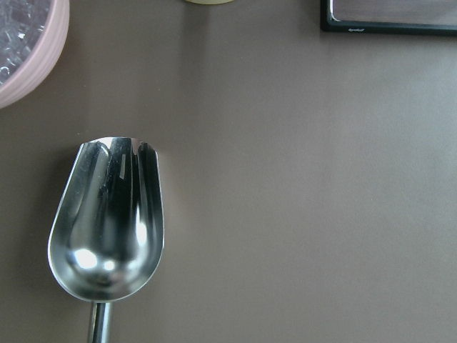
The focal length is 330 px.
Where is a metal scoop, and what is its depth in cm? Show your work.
Position in the image: (105, 246)
Edges: (86, 300), (139, 140)
Span in pixels = √((139 - 86)² + (300 - 140)²) = 169 px
True span ≈ 14.7 cm
Depth = focal length · true span / span in pixels = 330 · 14.7 / 169 = 28.7 cm
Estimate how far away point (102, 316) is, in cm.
28.5
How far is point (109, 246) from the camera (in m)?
0.300
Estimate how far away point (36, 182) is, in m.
0.317
